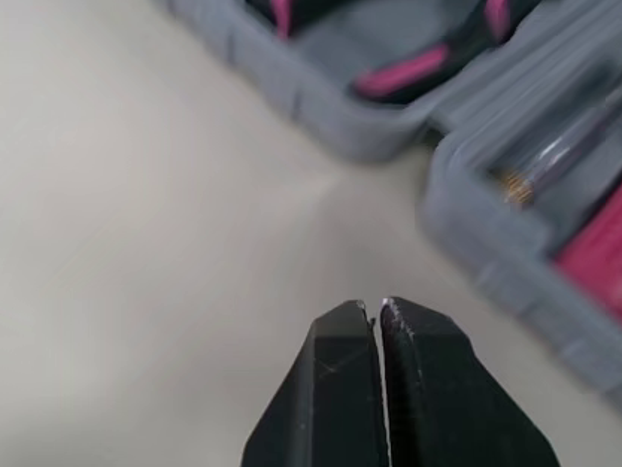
- Roughly how far is point (248, 143) from point (442, 400) in the actual scene?
- 104 mm
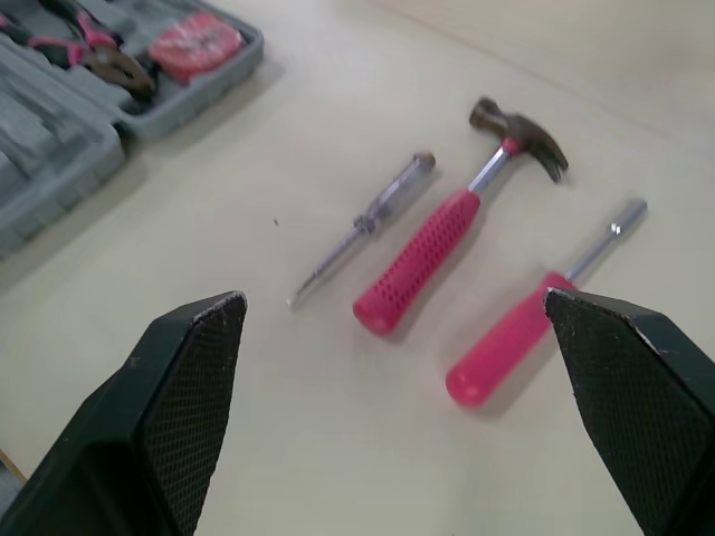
- Roughly how far is point (416, 385) from point (589, 257) in the actual scene?
- 119 mm
